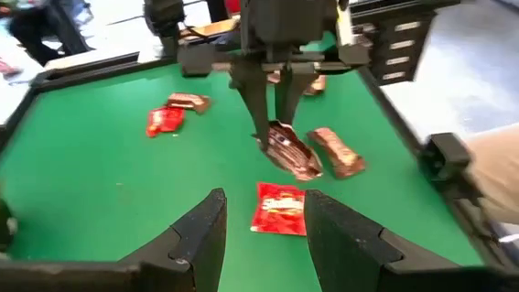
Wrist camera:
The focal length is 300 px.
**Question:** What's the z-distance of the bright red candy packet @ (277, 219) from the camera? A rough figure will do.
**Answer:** 370 mm

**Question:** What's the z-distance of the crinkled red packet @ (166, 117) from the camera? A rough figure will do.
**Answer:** 547 mm

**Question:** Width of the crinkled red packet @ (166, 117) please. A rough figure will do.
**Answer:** 71 mm

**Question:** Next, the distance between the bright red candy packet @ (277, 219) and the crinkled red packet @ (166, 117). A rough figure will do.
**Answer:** 290 mm

